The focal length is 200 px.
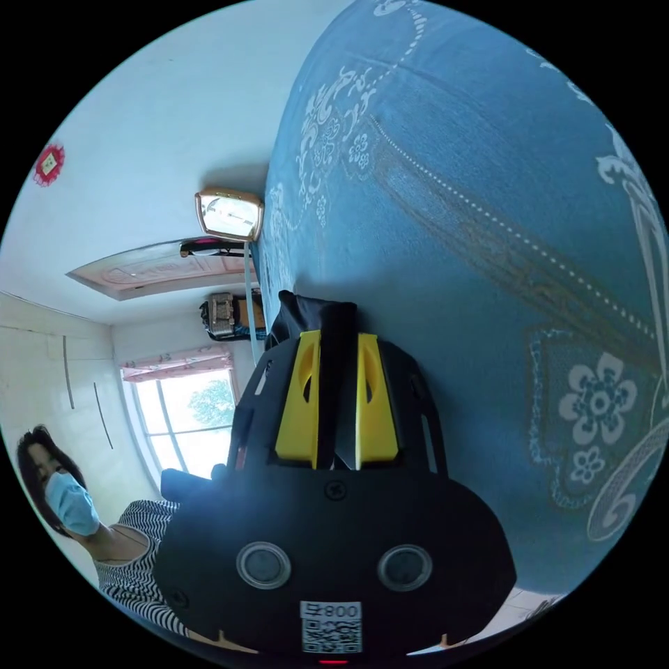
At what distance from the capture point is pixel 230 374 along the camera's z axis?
310.7 centimetres

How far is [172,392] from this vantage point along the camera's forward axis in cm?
271.1

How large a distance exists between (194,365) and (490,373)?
372.7 cm

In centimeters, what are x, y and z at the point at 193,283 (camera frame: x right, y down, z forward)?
(-175.0, -67.8, 194.6)

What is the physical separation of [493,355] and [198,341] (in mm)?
3693

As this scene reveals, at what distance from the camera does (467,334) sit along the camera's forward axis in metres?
0.070

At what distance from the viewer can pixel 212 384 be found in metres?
3.031

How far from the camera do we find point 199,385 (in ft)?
9.615

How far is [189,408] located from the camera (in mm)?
2845

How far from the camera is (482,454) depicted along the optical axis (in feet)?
0.208

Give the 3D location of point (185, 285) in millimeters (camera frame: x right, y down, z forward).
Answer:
(-1852, -653, 1903)

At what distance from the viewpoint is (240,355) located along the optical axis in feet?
10.399

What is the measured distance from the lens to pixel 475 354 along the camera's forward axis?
0.222 feet

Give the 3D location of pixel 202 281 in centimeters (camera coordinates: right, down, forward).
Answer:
(-164.2, -69.6, 199.3)
